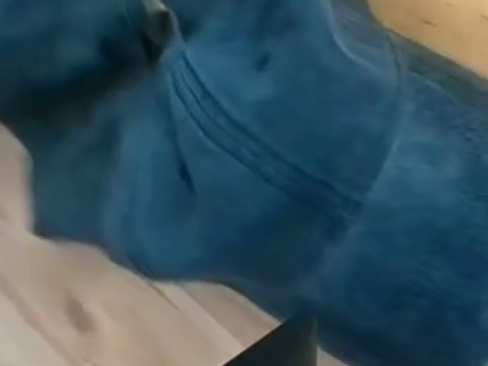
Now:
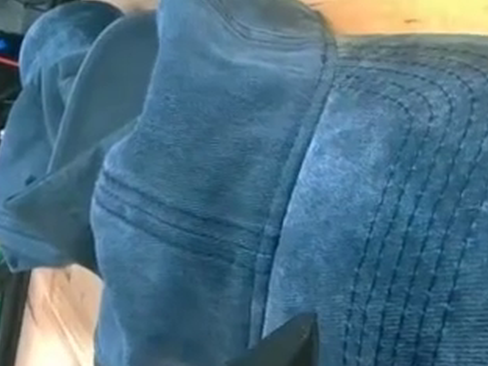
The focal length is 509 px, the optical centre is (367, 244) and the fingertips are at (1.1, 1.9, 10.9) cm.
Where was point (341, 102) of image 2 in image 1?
[418, 114]
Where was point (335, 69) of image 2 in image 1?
[408, 79]
